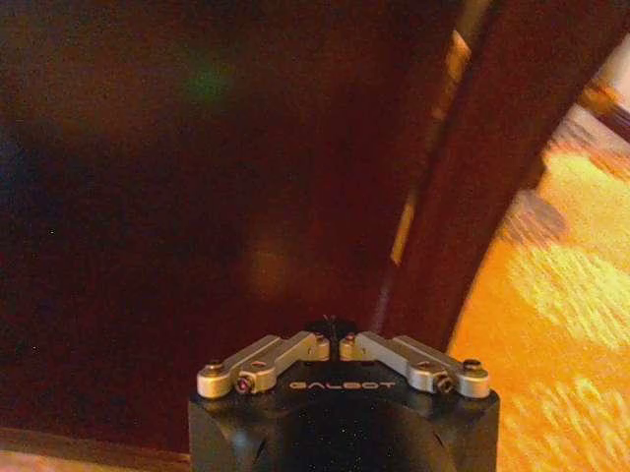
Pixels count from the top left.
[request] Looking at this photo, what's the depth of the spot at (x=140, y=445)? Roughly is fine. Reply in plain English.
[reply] Roughly 528 millimeters.
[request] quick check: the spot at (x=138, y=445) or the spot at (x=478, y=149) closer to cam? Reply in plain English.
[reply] The spot at (x=478, y=149).
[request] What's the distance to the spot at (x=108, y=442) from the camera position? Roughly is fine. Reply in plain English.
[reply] The spot at (x=108, y=442) sits about 527 millimeters away.
